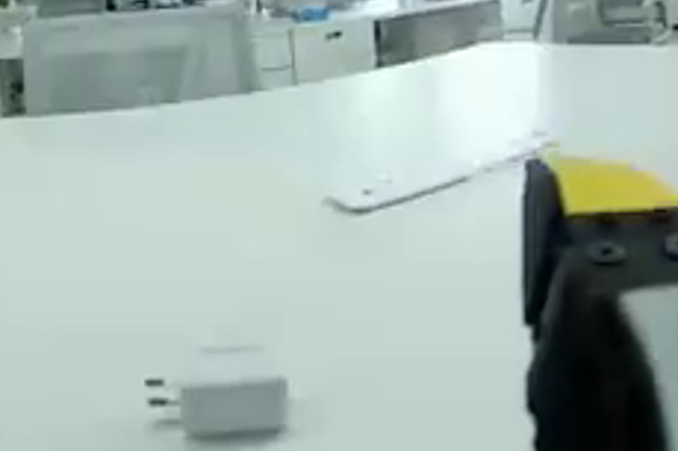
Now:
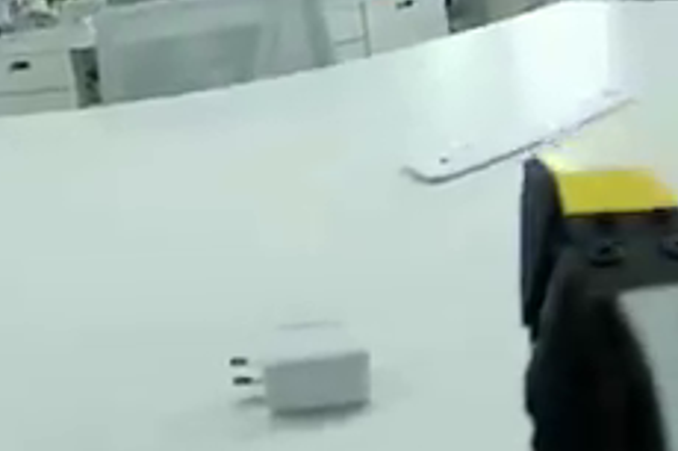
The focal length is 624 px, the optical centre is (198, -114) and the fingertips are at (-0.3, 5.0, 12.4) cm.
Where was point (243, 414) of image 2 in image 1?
[158, 435]
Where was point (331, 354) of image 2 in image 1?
[249, 379]
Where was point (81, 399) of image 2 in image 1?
out of view
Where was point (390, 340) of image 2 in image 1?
[310, 367]
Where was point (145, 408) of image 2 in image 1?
[61, 424]
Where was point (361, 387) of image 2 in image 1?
[278, 414]
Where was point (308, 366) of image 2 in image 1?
[224, 391]
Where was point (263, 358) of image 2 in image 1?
[180, 380]
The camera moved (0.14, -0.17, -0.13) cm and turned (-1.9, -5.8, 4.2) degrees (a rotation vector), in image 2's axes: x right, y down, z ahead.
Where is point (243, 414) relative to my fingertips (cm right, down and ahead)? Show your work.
Same point in image 1: (158, 435)
Lens distortion: too large to triangulate
Depth ≈ 20.9 cm
Right of the camera ≈ 2.0 cm
Down from the camera ≈ 24.3 cm
Offset = (right, down, depth) − fingertips = (2.0, 24.3, 20.9) − (-0.3, 5.0, 12.4) = (2.3, 19.3, 8.5) cm
Would the fingertips close on that exact spot? no
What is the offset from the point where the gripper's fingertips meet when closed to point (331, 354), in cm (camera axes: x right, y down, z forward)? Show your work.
Same point in image 1: (249, 379)
Lens distortion: too large to triangulate
Depth ≈ 20.8 cm
Right of the camera ≈ 5.7 cm
Down from the camera ≈ 20.2 cm
Offset = (right, down, depth) − fingertips = (5.7, 20.2, 20.8) − (-0.3, 5.0, 12.4) = (6.0, 15.2, 8.4) cm
Would the fingertips close on that exact spot? no
